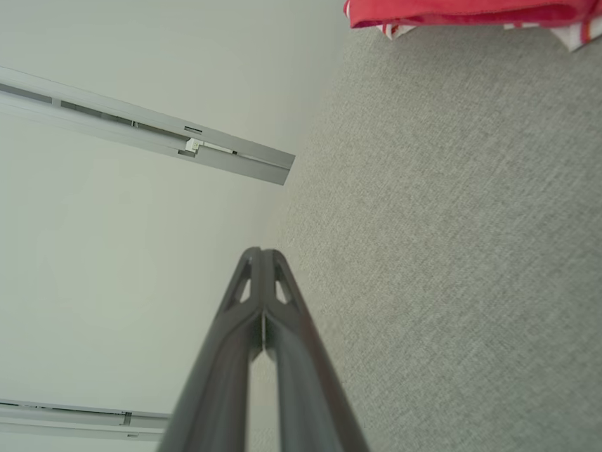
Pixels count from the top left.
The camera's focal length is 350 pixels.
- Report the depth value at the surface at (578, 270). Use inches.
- The depth is 5.2 inches.
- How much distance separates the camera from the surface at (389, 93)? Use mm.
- Roughly 254 millimetres from the viewpoint.
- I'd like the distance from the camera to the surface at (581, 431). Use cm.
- Depth: 12.3 centimetres.
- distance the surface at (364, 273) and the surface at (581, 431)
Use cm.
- Straight line: 12.8 centimetres.
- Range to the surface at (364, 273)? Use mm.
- The camera is 234 millimetres from the surface at (364, 273).
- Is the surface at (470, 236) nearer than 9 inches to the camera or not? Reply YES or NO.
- YES
